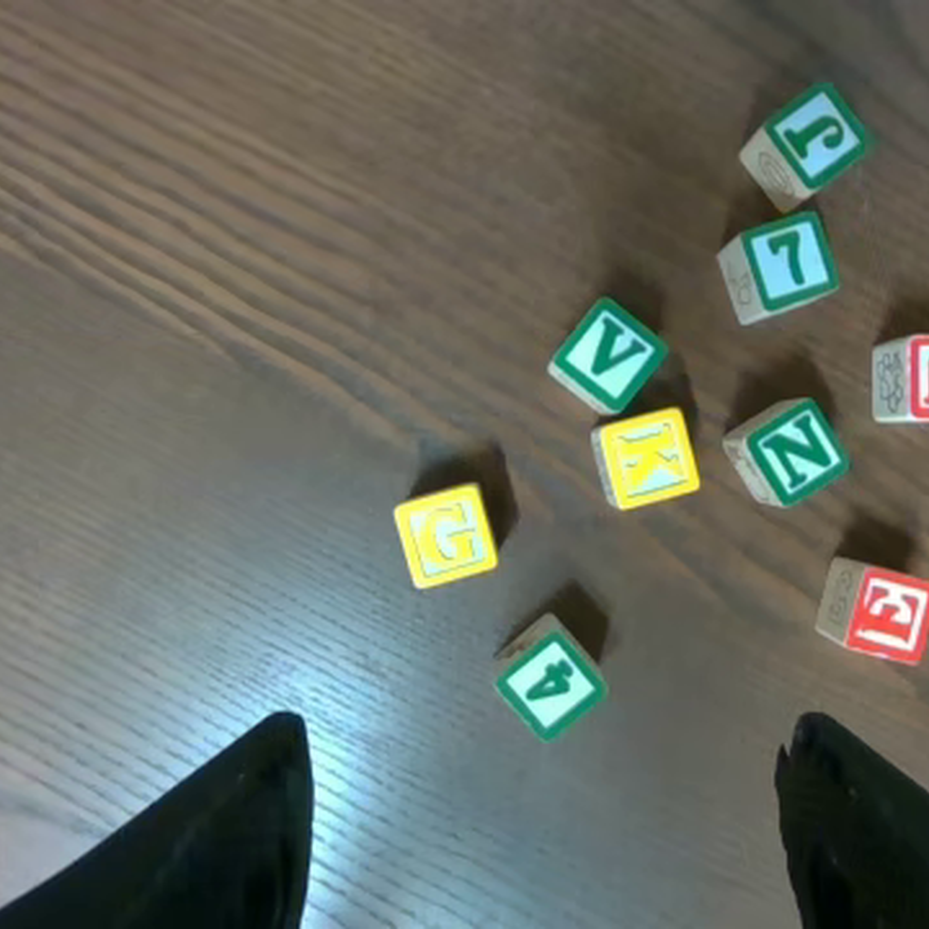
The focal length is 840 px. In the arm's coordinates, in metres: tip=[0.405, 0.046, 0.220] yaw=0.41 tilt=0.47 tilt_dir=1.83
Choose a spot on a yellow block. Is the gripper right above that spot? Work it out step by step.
Yellow block: at (445, 527)
Where the gripper would land: (492, 566)
Offset right in the picture: about -0.017 m
Offset up in the picture: about 0.014 m
Picture right, in the arm's axes = (cos(yaw), sin(yaw)) = (cos(0.41), sin(0.41)) = (0.917, 0.399)
Picture up, in the arm's axes = (-sin(yaw), cos(yaw)) = (-0.399, 0.917)
Move = offset right * picture right + offset up * picture up = -0.017 * (0.917, 0.399) + 0.014 * (-0.399, 0.917) = (-0.021, 0.006) m
Goal = tip + move = (0.405, 0.046) + (-0.021, 0.006) = (0.384, 0.052) m
Length of the move = sqrt((-0.021)^2 + 0.006^2) = 0.022 m
Lined up (within 0.02 m)? 0.022 >= 0.02, so no
